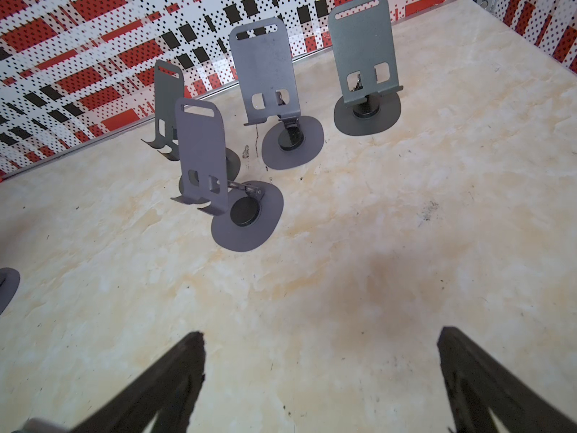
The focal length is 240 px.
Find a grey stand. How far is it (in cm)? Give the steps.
Pixel: (369, 27)
Edge pixels: (337, 69), (395, 65)
Apparent size = √((395 − 337)² + (69 − 65)²) = 58 px
Physical size ≈ 5.9 cm
Depth = focal length × physical size ÷ apparent size = 240 × 5.9 ÷ 58 = 24.4 cm
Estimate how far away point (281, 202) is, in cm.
26.8
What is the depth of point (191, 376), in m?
0.087
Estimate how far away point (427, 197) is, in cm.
23.1
